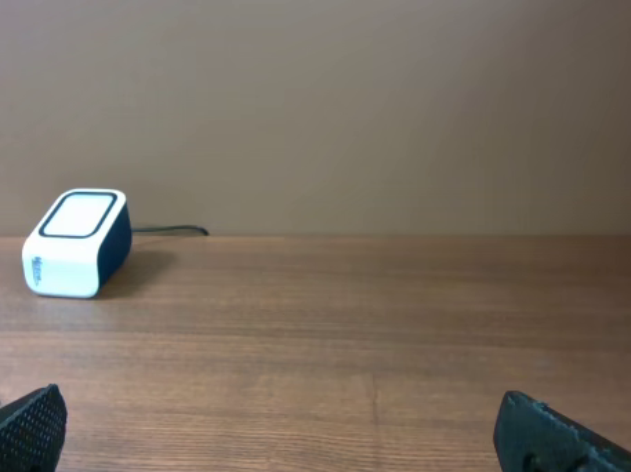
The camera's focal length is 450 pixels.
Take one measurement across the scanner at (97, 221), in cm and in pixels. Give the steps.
Physical size ≈ 10.9 cm
Edges: (79, 189), (121, 265)
Apparent size = sqrt((121 - 79)^2 + (265 - 189)^2) = 87 px
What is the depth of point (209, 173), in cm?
60.9
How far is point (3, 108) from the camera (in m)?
0.580
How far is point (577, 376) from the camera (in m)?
0.370
